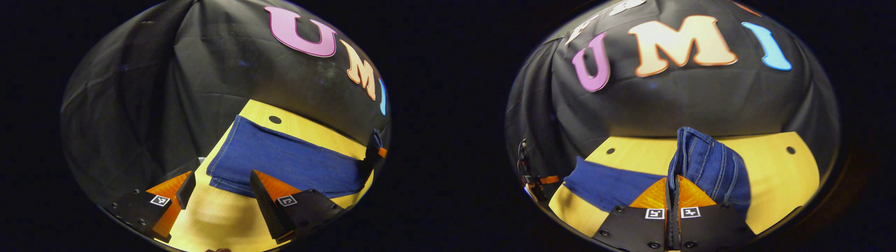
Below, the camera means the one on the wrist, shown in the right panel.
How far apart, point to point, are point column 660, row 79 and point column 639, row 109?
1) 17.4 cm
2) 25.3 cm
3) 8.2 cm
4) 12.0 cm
1

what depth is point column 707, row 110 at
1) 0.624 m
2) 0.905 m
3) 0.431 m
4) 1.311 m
3

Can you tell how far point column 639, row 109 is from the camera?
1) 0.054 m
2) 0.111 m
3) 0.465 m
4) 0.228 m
3

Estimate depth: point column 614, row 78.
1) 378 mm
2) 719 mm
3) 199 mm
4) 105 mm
1

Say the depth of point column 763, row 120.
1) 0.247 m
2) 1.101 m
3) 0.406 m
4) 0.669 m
3

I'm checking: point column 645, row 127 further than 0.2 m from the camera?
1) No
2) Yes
2

